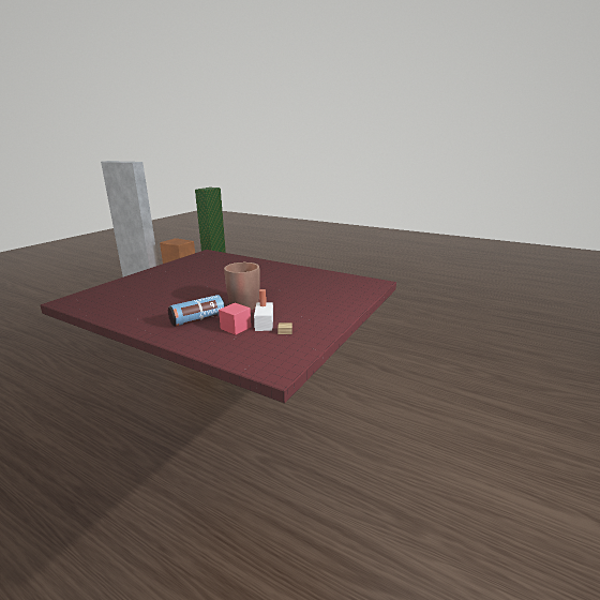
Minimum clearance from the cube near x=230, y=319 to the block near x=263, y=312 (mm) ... 11 mm
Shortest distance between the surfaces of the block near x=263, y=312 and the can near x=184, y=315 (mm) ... 82 mm
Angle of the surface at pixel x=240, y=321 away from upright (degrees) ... 0 degrees
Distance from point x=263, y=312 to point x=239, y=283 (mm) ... 120 mm
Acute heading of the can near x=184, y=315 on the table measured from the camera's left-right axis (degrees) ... 34 degrees
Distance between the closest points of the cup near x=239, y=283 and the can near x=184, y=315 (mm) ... 28 mm
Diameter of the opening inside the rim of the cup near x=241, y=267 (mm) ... 84 mm
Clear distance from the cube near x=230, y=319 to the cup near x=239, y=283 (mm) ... 59 mm
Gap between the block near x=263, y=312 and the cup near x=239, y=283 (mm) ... 45 mm
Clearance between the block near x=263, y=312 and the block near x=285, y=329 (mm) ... 15 mm
